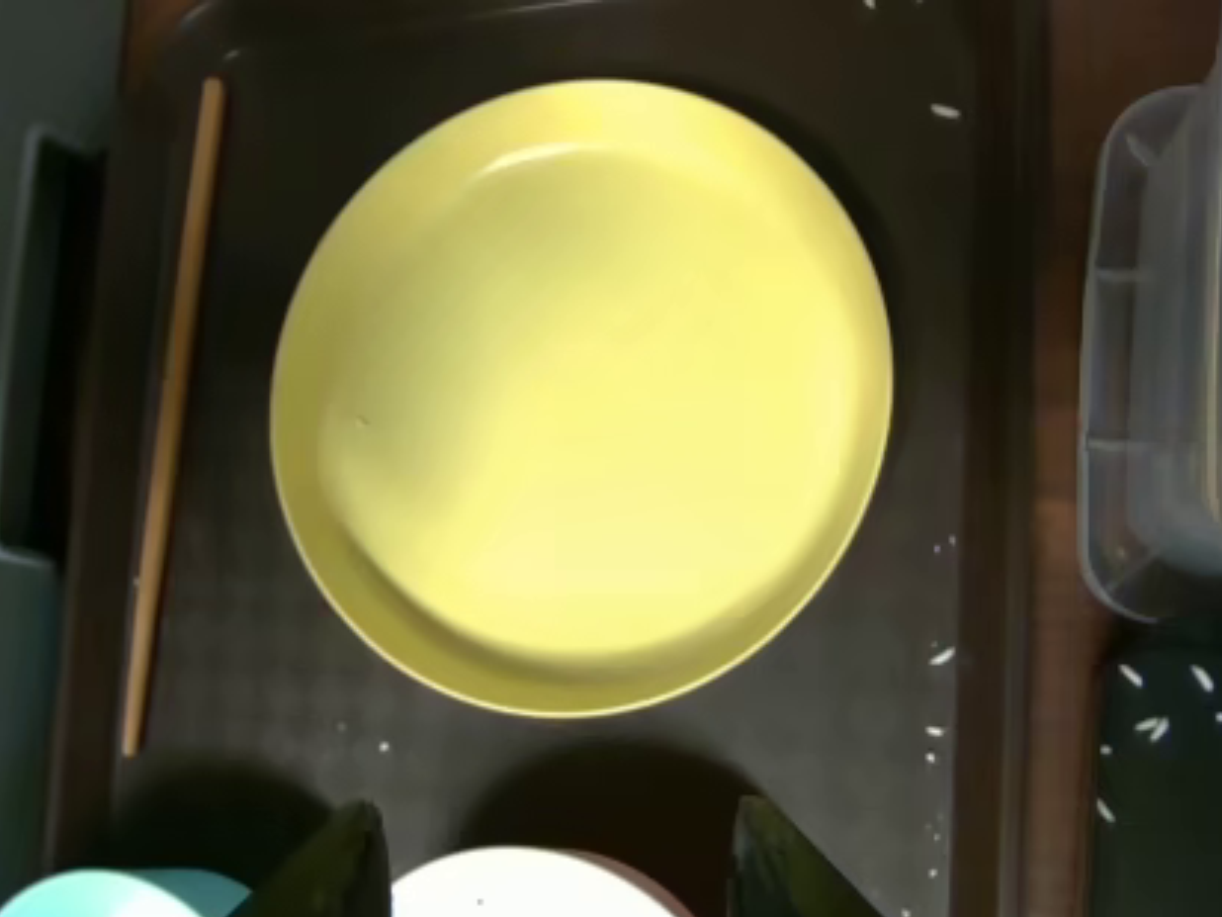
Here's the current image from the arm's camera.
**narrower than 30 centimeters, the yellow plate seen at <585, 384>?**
yes

